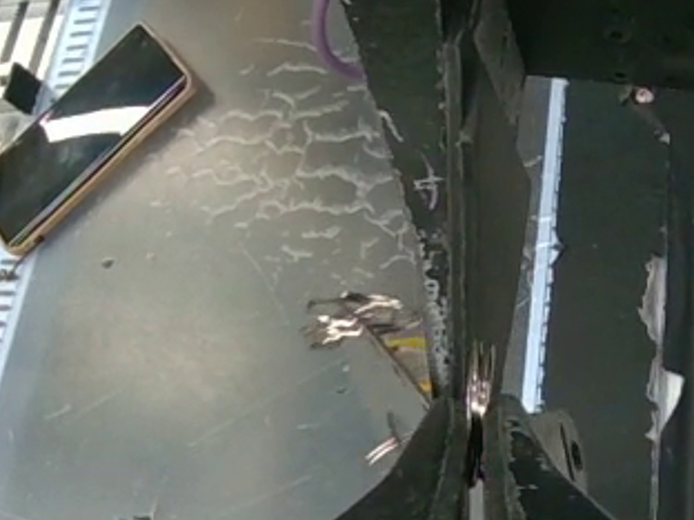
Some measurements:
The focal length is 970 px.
Q: Distance between pixel (506, 421) and pixel (34, 407) please
[mm]
A: 531 millimeters or so.
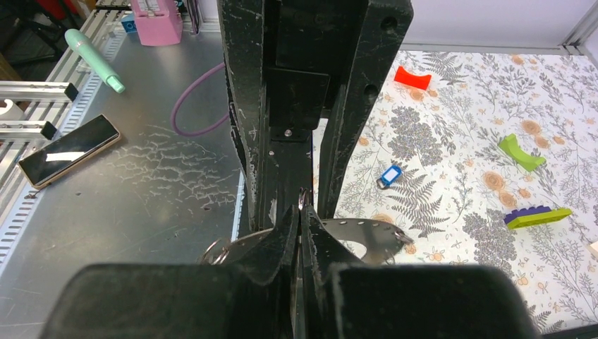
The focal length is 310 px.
Q: Distance between pixel (63, 239) and pixel (393, 271) please
[mm]
A: 605 millimeters or so.
